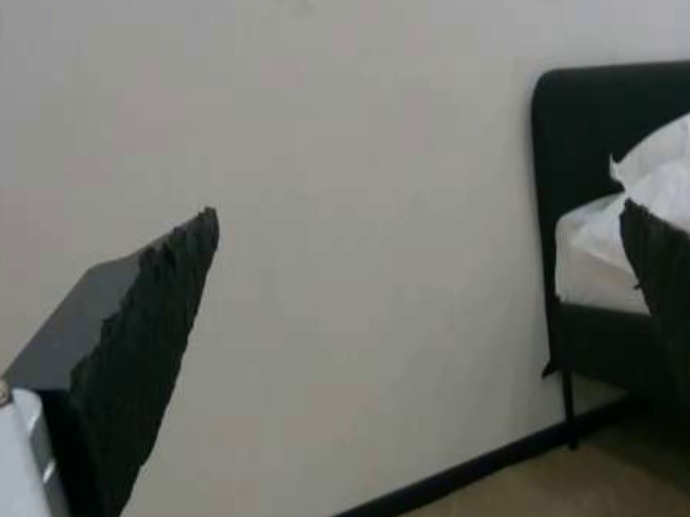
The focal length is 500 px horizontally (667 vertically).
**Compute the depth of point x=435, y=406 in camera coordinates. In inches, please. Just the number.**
48.6

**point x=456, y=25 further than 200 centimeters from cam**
nope

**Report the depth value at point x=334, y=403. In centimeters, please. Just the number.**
115.9

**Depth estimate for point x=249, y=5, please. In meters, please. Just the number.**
1.067

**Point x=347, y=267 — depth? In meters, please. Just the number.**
1.161

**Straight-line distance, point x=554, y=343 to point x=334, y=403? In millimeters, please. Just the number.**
614

